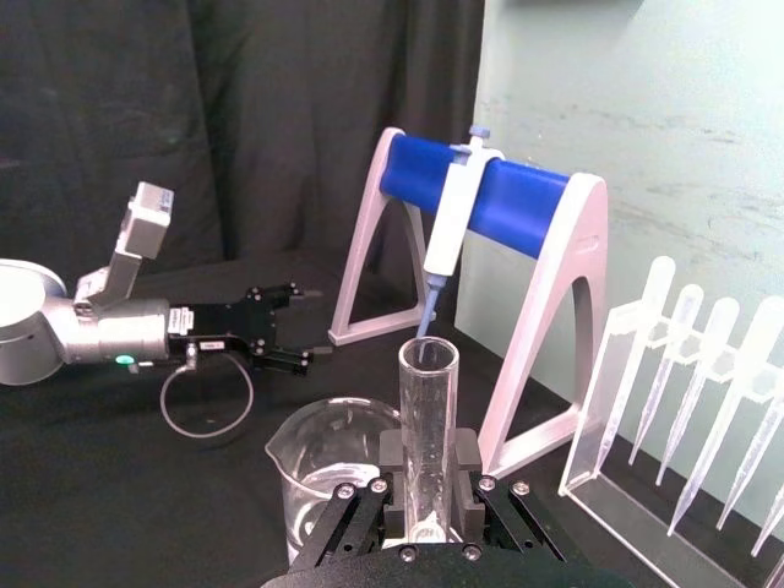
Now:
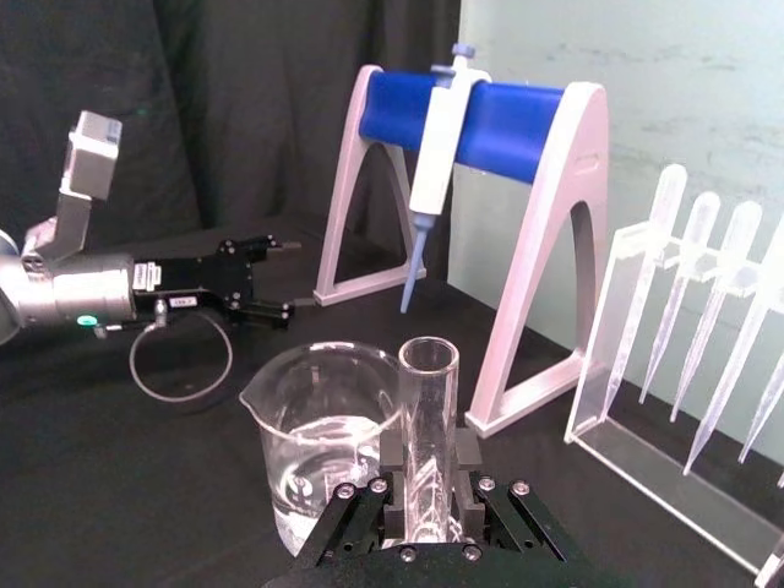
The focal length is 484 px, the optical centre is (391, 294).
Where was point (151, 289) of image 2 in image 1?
[184, 333]
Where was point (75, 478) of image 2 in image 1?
[106, 505]
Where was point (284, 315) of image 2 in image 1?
[304, 362]
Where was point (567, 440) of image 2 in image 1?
[561, 493]
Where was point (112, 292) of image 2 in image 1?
[149, 335]
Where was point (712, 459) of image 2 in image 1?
[695, 521]
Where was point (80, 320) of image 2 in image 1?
[118, 359]
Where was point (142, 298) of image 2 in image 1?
[176, 341]
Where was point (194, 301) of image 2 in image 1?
[221, 345]
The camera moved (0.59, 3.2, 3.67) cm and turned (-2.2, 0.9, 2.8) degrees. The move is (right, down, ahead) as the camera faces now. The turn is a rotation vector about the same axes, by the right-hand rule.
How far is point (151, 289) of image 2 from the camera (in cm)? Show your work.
Same point in image 1: (184, 333)
Lens distortion: small
Without the rotation = (184, 333) rotated by (2.2, -0.9, -2.8) degrees = (177, 325)
Parallax in y = 325 - 289 = 36 px
Pixels from centre = 325 - 294 = 31 px
Depth = (focal length * move down - pixels from centre * move ahead) / parallax = (484 * 3.2 - 31 * 3.67) / 36 = (1548.8 - 113.77) / 36 = 1435.03 / 36 = 39.9 cm
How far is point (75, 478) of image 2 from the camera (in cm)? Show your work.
Same point in image 1: (106, 505)
Lens distortion: small
Without the rotation = (106, 505) rotated by (2.2, -0.9, -2.8) degrees = (111, 499)
Parallax in x = 111 - 75 = 36 px
Pixels from centre = 111 - 391 = -280 px
Depth = (focal length * move right - pixels from centre * move ahead) / parallax = (484 * 0.59 - (-280) * 3.67) / 36 = (285.56 - (-1027.6)) / 36 = 1313.16 / 36 = 36.5 cm
